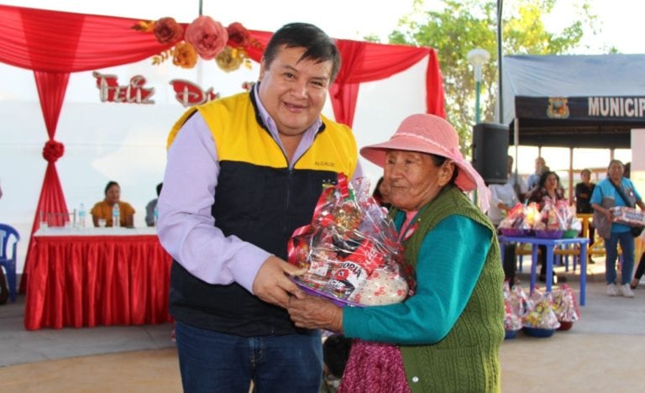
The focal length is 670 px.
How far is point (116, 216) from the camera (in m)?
6.705
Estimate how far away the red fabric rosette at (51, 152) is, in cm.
749.6
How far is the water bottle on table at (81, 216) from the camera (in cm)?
643.0
